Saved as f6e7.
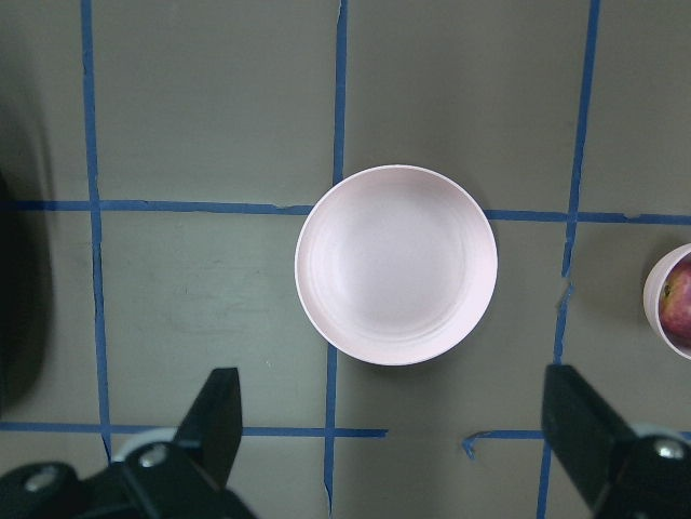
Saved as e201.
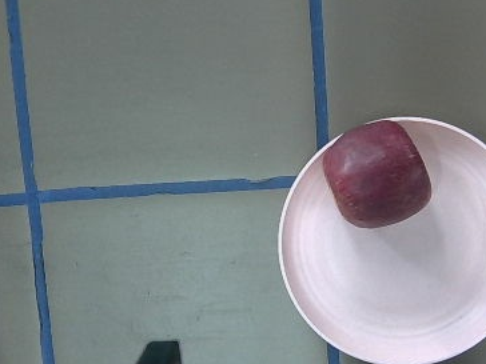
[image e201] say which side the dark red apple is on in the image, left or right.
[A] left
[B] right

B

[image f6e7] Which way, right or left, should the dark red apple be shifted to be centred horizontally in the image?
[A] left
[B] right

A

